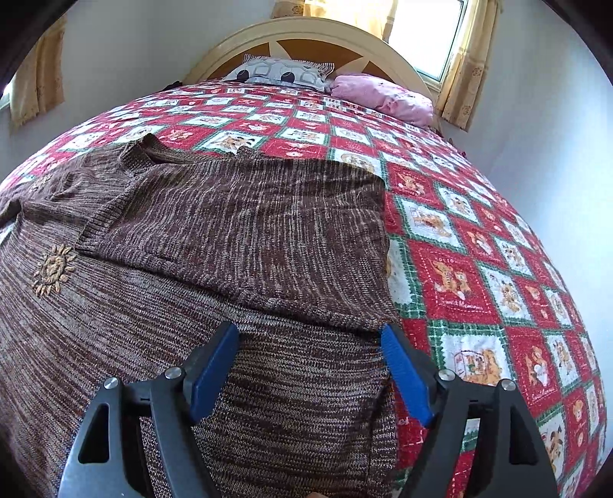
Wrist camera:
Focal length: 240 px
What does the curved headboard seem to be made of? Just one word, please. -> Wood
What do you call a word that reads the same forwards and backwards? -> It is called a palindrome.
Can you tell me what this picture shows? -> A robot gripper with blue-padded fingers is in front of a brown knit garment spread on a bed with a red patchwork-patterned cover, with two pillows by a curved headboard and curtained windows behind.
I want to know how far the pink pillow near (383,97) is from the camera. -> Its depth is about 92.4 cm.
